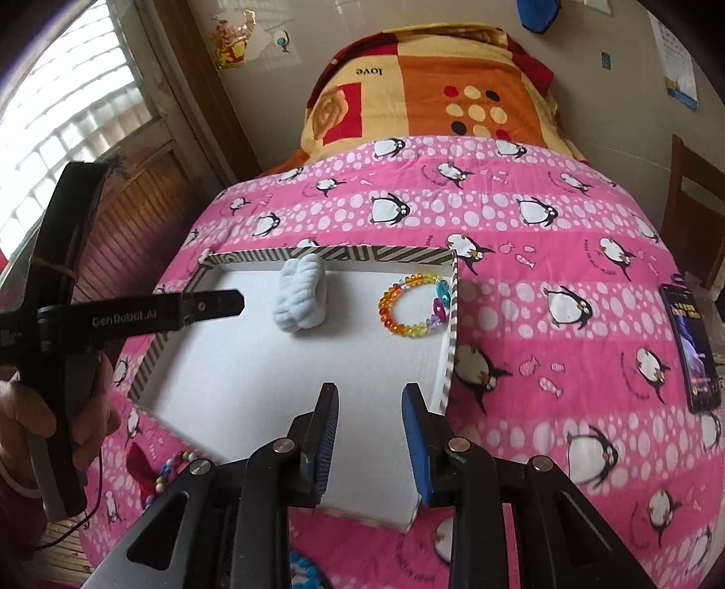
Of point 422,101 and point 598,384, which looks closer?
point 598,384

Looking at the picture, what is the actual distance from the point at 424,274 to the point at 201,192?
0.68m

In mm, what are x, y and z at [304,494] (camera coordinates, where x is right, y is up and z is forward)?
(-16, -47, 64)

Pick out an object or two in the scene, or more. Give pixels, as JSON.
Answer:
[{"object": "tray", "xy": [447, 358]}]

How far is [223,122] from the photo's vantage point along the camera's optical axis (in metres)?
0.57

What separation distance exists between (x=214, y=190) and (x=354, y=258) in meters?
0.63

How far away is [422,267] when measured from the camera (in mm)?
265

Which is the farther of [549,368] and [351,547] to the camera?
[549,368]

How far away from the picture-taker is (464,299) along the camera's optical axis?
25.1 centimetres

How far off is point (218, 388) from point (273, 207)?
0.30 metres

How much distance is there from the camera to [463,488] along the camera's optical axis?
0.06m

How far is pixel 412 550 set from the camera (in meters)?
0.14

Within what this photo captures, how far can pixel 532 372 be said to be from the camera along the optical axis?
7.71 inches

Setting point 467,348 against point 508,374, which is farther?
point 467,348

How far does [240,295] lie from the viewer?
177 millimetres

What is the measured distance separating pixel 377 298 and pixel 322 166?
30.5cm

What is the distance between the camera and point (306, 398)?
22.7 centimetres

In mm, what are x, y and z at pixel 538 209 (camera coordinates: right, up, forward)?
(217, 140, 279)
